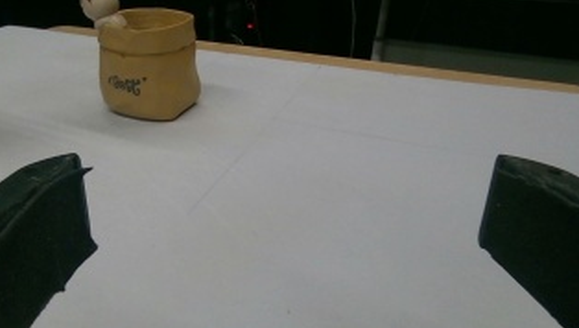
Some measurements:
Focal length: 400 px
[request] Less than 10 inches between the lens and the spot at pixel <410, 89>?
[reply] no
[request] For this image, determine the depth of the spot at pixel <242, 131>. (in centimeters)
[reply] The spot at pixel <242, 131> sits about 32 centimeters away.
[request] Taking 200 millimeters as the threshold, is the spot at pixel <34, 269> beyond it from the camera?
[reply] no
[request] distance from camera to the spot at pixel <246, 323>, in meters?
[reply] That's 0.17 meters.
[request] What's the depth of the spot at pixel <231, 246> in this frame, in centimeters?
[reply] The spot at pixel <231, 246> sits about 21 centimeters away.
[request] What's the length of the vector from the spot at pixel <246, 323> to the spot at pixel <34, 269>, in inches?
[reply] It's about 5 inches.
